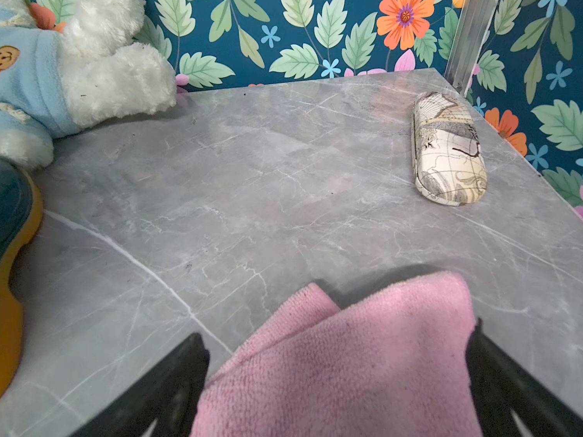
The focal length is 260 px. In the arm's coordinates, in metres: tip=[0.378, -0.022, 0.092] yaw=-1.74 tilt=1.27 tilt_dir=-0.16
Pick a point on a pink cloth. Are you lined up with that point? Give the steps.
Pink cloth: pixel (361, 370)
Spot straight below the gripper: (330, 382)
Gap right in the image ≈ 0.015 m
Gap up in the image ≈ 0.005 m
Image right, in the arm's axes = (cos(yaw), sin(yaw)) = (cos(-1.74), sin(-1.74)) = (-0.168, -0.986)
Image up, in the arm's axes = (-sin(yaw), cos(yaw)) = (0.986, -0.168)
Move = gap right · image right + gap up · image up = 0.015 · (-0.168, -0.986) + 0.005 · (0.986, -0.168) = (0.002, -0.016) m
Target = tip + move = (0.378, -0.022) + (0.002, -0.016) = (0.380, -0.038) m
Distance to move = √(0.002² + (-0.016)²) = 0.016 m
Lined up (within 0.02 m)? 0.016 < 0.02, so yes
